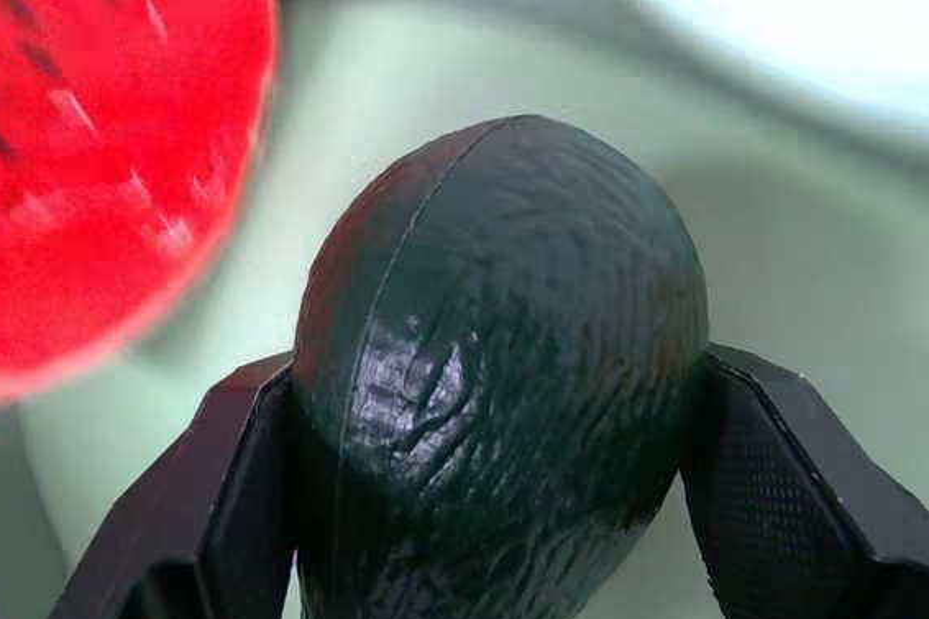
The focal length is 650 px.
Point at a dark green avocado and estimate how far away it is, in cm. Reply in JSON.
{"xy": [501, 342], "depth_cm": 6.5}
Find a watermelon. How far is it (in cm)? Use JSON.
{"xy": [92, 58], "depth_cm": 13.9}
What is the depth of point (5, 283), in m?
0.135
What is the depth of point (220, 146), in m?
0.152
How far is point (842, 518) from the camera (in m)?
0.060
